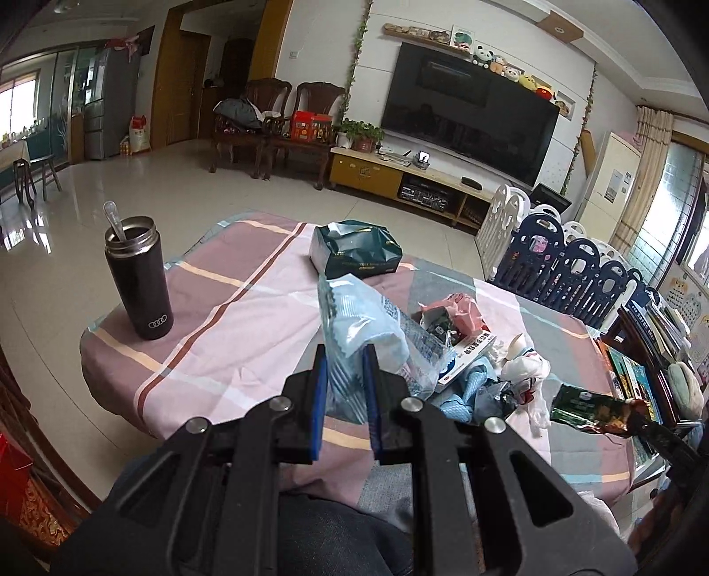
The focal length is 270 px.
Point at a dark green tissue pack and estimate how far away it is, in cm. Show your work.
Pixel: (354, 250)
Edges: (310, 249), (401, 249)
Apparent size = 401 - 310 = 91 px
Physical size: about 17.5 cm
Depth = focal length * physical size / apparent size = 270 * 17.5 / 91 = 51.9 cm
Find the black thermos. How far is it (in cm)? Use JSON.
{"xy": [139, 277], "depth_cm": 24.5}
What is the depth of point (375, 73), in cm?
203.1
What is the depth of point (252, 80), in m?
2.24
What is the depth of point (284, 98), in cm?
235.2
